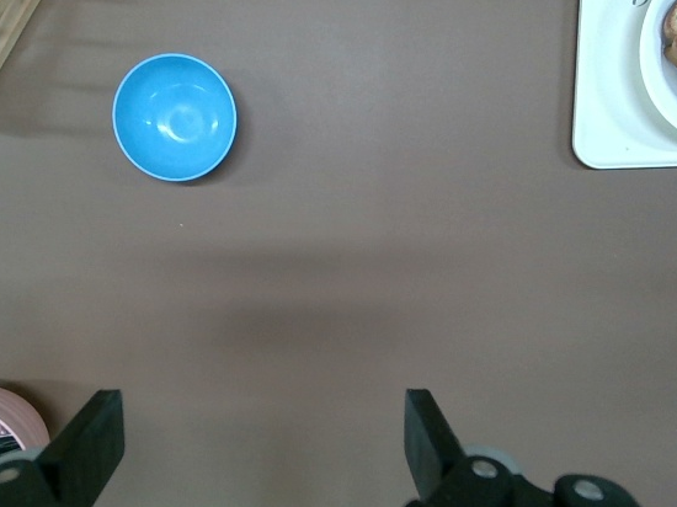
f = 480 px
The camera is separated from the blue bowl at (x=175, y=112) by 554 millimeters.
From the image, the width of the blue bowl at (x=175, y=112) is estimated at 133 millimeters.
